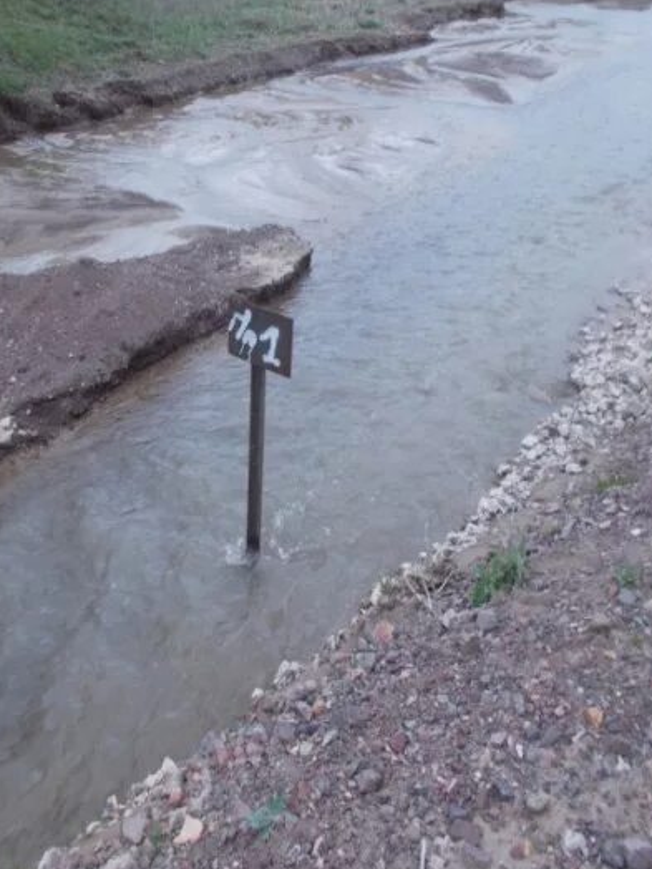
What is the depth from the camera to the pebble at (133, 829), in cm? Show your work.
Edge pixels: (135, 811), (135, 845)
Physical size across the view: about 14.2 cm
Size in pixels = 845 - 811 = 34 px
Focal length: about 920 px
Distance = focal length * physical size / size in pixels = 920 * 14.2 / 34 = 384.2 cm
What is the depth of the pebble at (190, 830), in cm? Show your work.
Edge pixels: (195, 817), (181, 845)
Physical size across the view: about 12.8 cm
Size in pixels = sqrt((195 - 181)^2 + (845 - 817)^2) = 31 px
Distance = focal length * physical size / size in pixels = 920 * 12.8 / 31 = 379.9 cm
